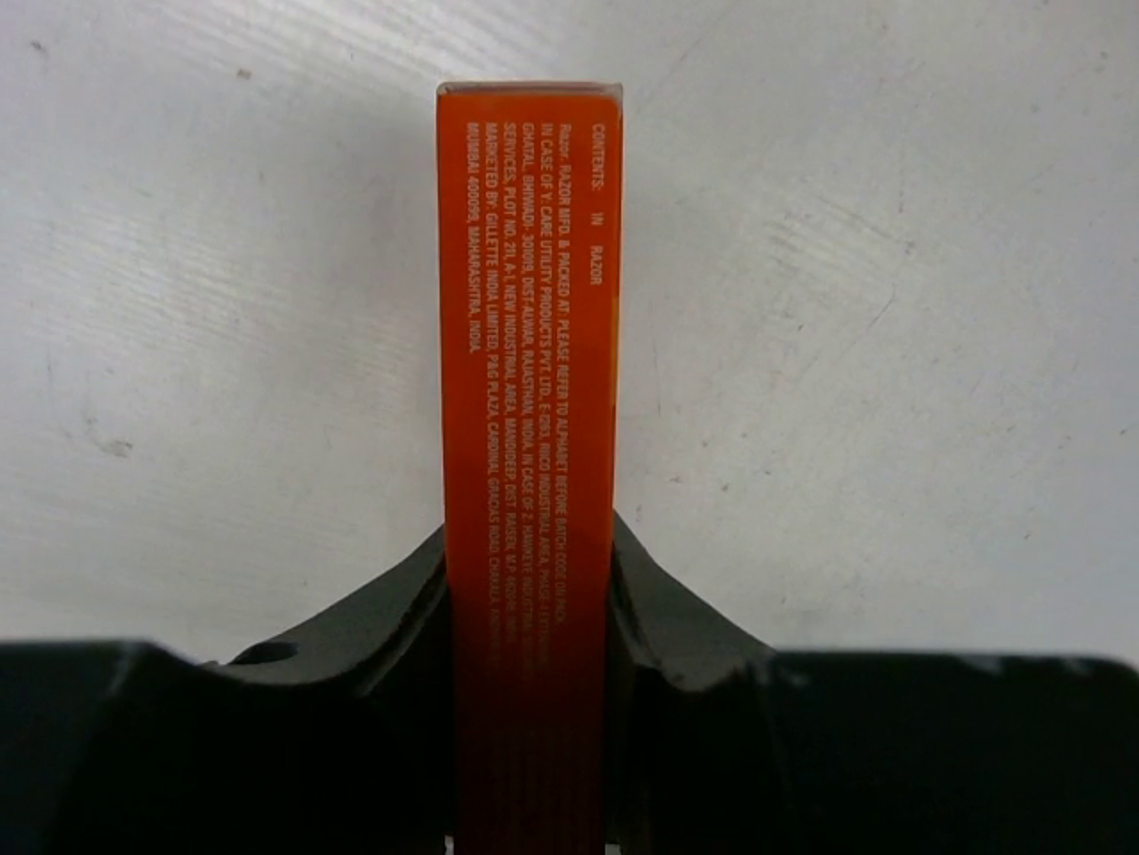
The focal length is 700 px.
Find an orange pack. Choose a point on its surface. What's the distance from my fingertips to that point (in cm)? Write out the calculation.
Where the fingertips would meet: pixel (542, 516), depth ≈ 14.9 cm
Orange pack: pixel (527, 150), depth ≈ 8.7 cm
Forward = object depth − fingertip depth = 8.7 − 14.9 = -6.2 cm
Right of the fingertips ≈ 0.0 cm
Down from the fingertips ≈ -5.3 cm
Distance = √(forward² + right² + down²) = √((-6.2)² + 0.0² + (-5.3)²) = 8.2 cm
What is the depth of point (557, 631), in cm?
10.3
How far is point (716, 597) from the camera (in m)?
0.331
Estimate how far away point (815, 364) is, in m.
0.289
